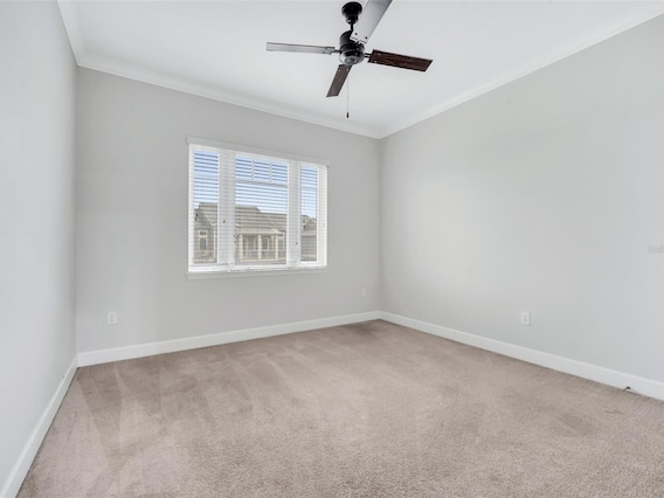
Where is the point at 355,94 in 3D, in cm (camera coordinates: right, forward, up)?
(26, 377, 172)

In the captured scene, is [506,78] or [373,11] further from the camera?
[506,78]

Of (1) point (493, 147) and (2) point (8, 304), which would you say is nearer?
(2) point (8, 304)

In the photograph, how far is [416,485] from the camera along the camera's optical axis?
1.59 metres

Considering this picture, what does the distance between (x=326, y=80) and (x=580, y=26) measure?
2099mm

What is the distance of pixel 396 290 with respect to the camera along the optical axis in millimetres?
4715

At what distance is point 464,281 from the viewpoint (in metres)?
3.84

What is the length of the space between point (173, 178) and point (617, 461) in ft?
12.8

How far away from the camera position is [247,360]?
313 cm

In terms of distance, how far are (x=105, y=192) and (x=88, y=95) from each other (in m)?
0.88

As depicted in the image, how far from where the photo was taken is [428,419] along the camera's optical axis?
2.18 meters

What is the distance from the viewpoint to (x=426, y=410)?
228 cm

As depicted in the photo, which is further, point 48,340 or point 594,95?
point 594,95

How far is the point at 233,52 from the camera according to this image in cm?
292

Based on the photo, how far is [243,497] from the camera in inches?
58.0

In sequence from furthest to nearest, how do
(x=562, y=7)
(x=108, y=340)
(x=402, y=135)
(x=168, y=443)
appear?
(x=402, y=135), (x=108, y=340), (x=562, y=7), (x=168, y=443)

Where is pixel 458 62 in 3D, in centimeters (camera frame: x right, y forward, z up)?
(117, 319, 173)

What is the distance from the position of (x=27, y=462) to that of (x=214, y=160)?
2.88 meters

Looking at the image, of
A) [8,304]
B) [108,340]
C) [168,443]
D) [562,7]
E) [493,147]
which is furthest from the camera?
[493,147]

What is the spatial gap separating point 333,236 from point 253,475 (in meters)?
3.20

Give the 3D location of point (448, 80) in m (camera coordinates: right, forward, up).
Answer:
(1.17, 3.49, 1.72)

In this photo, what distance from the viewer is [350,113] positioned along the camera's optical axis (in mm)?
4333

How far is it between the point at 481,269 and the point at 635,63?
79.6 inches
